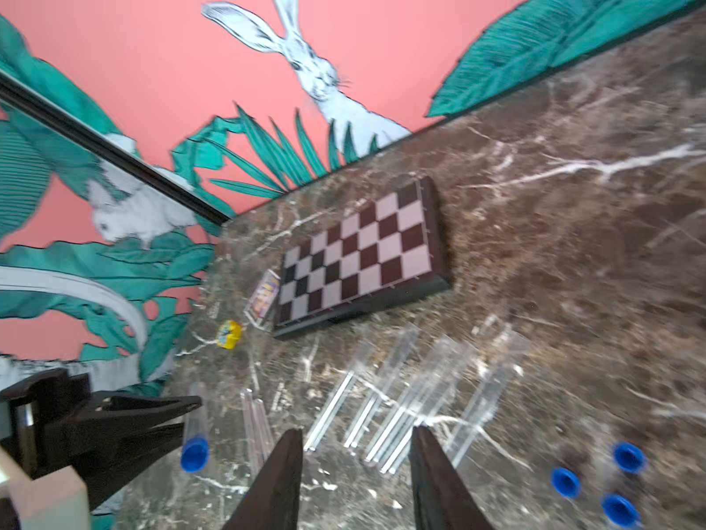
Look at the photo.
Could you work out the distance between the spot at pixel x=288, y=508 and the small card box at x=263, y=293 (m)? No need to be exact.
Looks like 0.48 meters.
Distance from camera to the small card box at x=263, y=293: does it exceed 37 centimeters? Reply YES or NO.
YES
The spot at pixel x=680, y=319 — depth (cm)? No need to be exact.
That's 21 centimeters.
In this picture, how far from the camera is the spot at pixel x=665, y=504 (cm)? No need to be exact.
That's 18 centimeters.
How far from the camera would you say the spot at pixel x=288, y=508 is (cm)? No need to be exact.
The spot at pixel x=288, y=508 sits about 8 centimeters away.
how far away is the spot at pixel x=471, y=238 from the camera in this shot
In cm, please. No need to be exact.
Depth: 34 centimeters.
